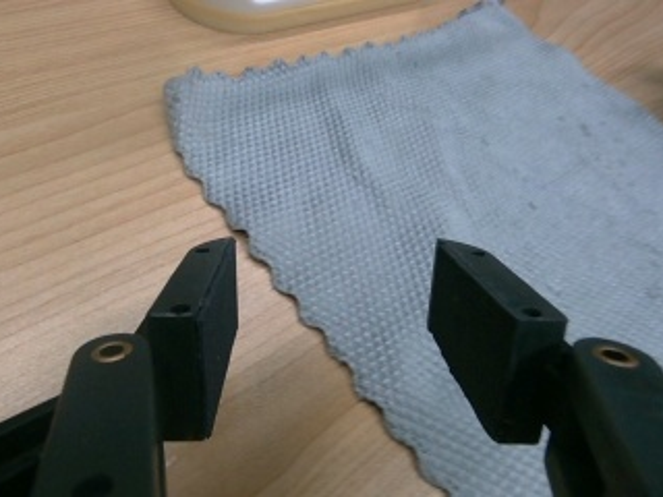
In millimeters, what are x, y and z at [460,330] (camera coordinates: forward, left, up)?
(89, -25, -16)

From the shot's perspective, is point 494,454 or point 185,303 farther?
point 494,454

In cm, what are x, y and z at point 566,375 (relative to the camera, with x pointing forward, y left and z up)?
(6.9, -3.4, -1.9)

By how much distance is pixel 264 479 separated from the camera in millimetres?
111

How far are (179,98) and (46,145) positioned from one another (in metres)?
0.053

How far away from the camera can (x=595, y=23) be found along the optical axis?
31.6 centimetres

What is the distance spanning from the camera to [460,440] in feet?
0.418

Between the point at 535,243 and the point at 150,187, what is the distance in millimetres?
143

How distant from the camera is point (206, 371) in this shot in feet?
0.241

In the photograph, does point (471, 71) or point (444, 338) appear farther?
point (471, 71)

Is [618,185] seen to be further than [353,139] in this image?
Yes

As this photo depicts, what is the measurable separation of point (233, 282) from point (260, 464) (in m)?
0.050

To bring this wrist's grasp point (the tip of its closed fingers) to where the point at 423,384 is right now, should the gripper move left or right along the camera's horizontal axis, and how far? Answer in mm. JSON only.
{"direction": "right", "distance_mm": 27}

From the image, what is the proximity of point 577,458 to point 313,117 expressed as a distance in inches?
6.09

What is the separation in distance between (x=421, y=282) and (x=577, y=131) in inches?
5.50

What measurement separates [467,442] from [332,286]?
0.189 ft

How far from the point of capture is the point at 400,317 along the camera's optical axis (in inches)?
5.57

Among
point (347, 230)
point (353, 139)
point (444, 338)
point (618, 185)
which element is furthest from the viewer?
point (618, 185)

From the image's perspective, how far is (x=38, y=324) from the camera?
0.375 ft

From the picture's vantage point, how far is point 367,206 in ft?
0.541

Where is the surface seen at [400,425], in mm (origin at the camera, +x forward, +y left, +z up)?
(126, -19, -49)

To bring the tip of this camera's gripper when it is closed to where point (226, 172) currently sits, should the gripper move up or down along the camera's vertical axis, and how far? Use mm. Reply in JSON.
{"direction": "up", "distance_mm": 35}

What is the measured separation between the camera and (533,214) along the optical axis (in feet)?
0.615

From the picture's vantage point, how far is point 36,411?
0.199ft

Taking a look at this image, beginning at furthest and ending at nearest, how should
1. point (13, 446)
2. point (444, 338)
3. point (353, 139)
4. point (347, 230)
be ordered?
point (353, 139) → point (347, 230) → point (444, 338) → point (13, 446)

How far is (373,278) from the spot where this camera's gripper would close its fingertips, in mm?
36

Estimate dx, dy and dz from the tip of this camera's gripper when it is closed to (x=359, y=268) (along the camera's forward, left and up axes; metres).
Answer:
(0.035, -0.009, 0.001)
